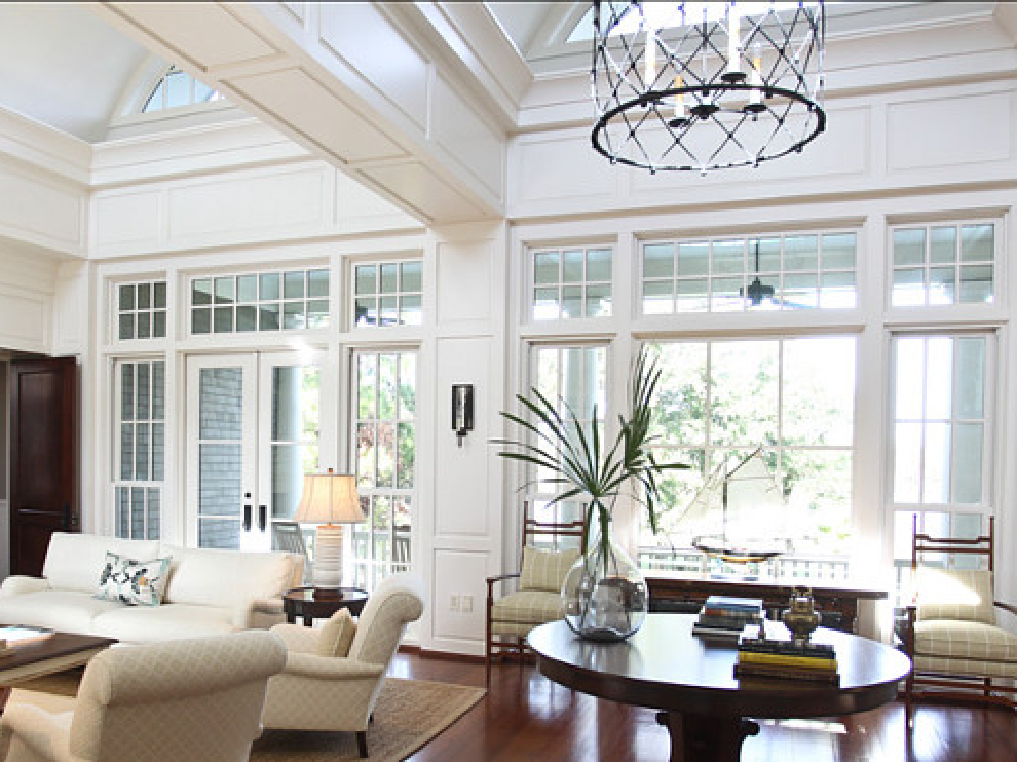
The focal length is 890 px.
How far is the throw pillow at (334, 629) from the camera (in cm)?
391.4
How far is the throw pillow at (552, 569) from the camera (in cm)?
557.4
